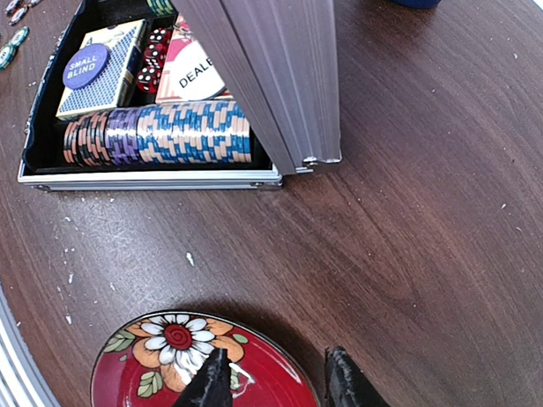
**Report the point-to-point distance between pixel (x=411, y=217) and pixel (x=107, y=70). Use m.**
about 0.25 metres

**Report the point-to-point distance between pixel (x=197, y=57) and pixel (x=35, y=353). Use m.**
about 0.27 metres

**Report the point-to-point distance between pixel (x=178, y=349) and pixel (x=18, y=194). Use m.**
about 0.21 metres

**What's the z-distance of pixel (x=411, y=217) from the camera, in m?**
about 0.19 metres

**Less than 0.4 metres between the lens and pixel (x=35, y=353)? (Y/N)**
Y

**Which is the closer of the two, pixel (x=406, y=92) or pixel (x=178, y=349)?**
pixel (x=178, y=349)

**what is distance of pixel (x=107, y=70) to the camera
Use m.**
about 0.20 metres

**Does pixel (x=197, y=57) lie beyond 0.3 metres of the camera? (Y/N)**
N

